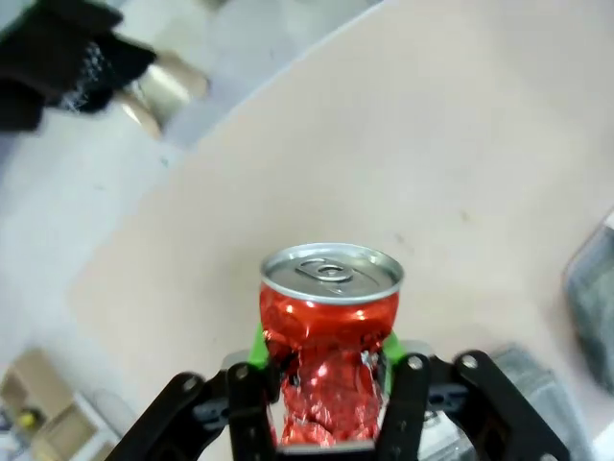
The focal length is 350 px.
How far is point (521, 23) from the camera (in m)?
0.236
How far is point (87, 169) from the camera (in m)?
1.114
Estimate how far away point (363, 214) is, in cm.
27.3
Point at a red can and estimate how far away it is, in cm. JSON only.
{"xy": [329, 295], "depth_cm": 11.2}
